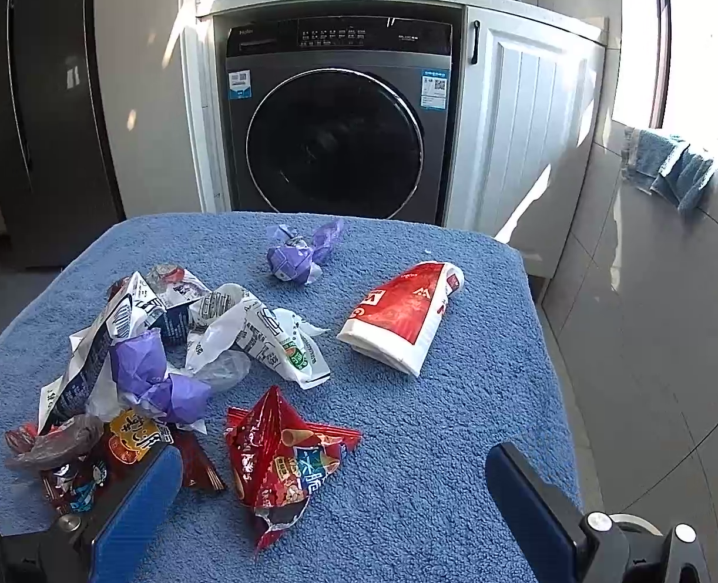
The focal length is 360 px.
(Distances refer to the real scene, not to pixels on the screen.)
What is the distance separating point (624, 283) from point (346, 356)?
2.466 feet

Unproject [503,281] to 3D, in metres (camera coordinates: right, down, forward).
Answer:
(0.156, -0.014, 0.369)

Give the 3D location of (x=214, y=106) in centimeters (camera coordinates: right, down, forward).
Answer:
(-40.3, -55.5, 89.5)

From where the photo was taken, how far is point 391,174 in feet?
3.05

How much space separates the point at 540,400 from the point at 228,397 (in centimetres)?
23.3

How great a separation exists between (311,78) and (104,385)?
0.87 metres

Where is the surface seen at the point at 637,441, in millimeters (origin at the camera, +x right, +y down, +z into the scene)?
(574, 272, 520)

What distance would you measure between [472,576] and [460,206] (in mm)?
979

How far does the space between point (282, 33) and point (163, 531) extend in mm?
1013

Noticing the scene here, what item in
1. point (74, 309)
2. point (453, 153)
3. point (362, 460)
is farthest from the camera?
point (453, 153)

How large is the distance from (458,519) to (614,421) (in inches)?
27.77

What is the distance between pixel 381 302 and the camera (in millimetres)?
277

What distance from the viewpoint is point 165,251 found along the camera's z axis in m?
0.41

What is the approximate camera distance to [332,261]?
0.39 m

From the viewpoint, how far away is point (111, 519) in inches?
2.14

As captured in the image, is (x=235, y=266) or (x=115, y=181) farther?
(x=115, y=181)

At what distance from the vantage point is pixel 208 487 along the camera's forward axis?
0.17 m

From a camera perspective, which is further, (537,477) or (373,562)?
(373,562)

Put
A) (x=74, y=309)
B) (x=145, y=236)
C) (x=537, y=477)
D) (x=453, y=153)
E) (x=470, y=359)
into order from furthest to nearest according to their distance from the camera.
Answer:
(x=453, y=153), (x=145, y=236), (x=74, y=309), (x=470, y=359), (x=537, y=477)

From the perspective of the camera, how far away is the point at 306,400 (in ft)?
0.78

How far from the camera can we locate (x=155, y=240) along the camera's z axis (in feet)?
1.43

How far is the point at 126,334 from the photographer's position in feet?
0.54

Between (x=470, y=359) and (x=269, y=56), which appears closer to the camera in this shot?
(x=470, y=359)
